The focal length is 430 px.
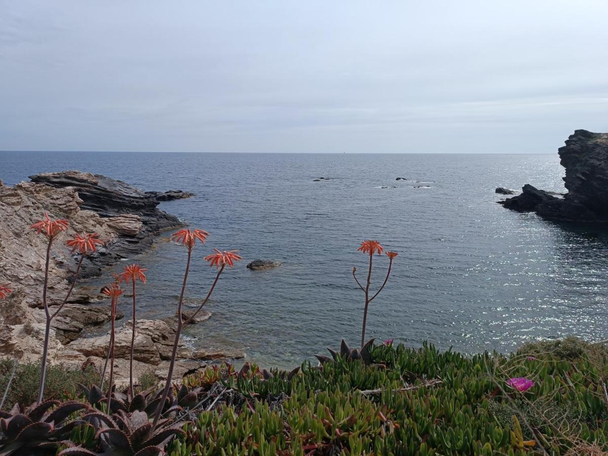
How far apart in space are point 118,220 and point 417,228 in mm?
30774

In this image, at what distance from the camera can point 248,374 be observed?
6391 millimetres

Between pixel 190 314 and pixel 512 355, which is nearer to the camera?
pixel 512 355

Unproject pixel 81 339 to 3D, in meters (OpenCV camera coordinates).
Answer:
(-8.91, 4.45, 17.36)

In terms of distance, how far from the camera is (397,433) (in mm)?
4473

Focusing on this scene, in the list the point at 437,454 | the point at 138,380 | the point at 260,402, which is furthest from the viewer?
the point at 138,380

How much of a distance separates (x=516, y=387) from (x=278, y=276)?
84.5 feet

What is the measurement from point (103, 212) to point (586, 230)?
51920 mm

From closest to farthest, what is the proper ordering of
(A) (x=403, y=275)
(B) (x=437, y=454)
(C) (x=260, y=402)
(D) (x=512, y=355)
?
(B) (x=437, y=454), (C) (x=260, y=402), (D) (x=512, y=355), (A) (x=403, y=275)

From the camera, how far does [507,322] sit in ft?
75.4

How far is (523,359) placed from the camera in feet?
19.3

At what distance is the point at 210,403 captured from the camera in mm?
5887

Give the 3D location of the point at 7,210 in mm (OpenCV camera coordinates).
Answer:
(-17518, -1062, 25609)

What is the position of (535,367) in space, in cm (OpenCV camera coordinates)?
(323, 194, 606)

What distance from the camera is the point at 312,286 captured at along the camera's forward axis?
1109 inches

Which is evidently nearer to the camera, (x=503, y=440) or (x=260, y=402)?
(x=503, y=440)

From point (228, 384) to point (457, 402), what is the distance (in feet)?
9.66

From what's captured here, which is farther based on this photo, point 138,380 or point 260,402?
point 138,380

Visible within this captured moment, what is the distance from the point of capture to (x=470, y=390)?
542 cm

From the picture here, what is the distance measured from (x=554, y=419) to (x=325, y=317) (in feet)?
62.0

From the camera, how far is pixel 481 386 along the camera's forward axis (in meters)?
5.48

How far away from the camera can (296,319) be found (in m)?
22.7

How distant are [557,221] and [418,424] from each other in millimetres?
57746
